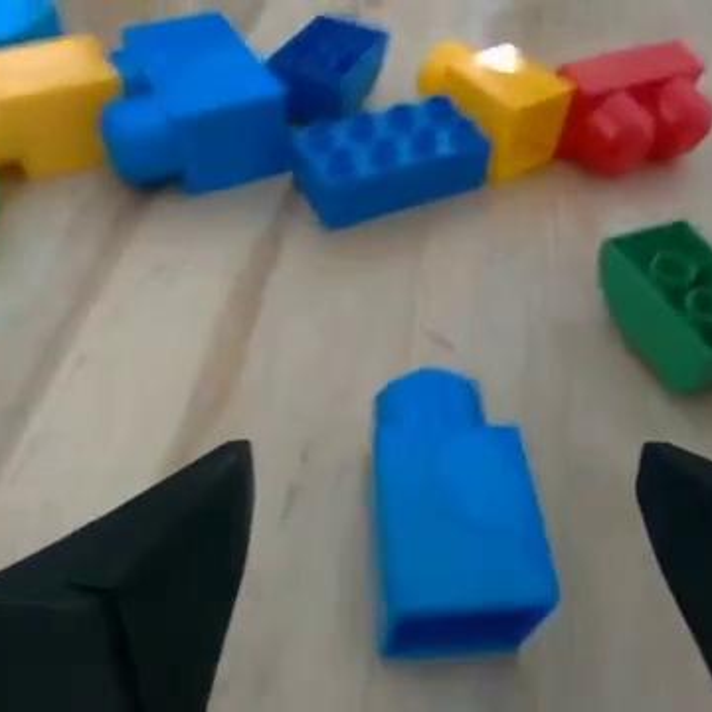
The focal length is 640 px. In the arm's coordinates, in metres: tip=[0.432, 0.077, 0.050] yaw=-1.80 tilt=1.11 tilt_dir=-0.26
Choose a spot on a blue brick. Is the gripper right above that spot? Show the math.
Blue brick: pixel (459, 519)
Going straight down, the gripper lands at: (440, 525)
Error right in the picture ~ 0.004 m
Error up in the picture ~ 0.002 m
Picture right, in the arm's axes = (cos(yaw), sin(yaw)) = (cos(-1.80), sin(-1.80)) = (-0.227, -0.974)
Picture up, in the arm's axes = (-sin(yaw), cos(yaw)) = (0.974, -0.227)
Move = error right * picture right + error up * picture up = 0.004 * (-0.227, -0.974) + 0.002 * (0.974, -0.227) = (0.001, -0.004) m
New position = tip + move = (0.432, 0.077) + (0.001, -0.004) = (0.433, 0.073) m
Length of the move = sqrt(0.001**2 + (-0.004)**2) = 0.004 m
Lined up (within 0.02 m)? 0.004 < 0.02, so yes
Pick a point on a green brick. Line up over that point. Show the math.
Green brick: pixel (691, 299)
Going straight down, the gripper lands at: (440, 525)
Error right in the picture ~ 0.076 m
Error up in the picture ~ 0.075 m
Picture right, in the arm's axes = (cos(yaw), sin(yaw)) = (cos(-1.80), sin(-1.80)) = (-0.227, -0.974)
Picture up, in the arm's axes = (-sin(yaw), cos(yaw)) = (0.974, -0.227)
Move = error right * picture right + error up * picture up = 0.076 * (-0.227, -0.974) + 0.075 * (0.974, -0.227) = (0.056, -0.091) m
New position = tip + move = (0.432, 0.077) + (0.056, -0.091) = (0.488, -0.014) m
Length of the move = sqrt(0.056**2 + (-0.091)**2) = 0.107 m
Lined up before moving (within 0.02 m)? 0.107 >= 0.02, so no
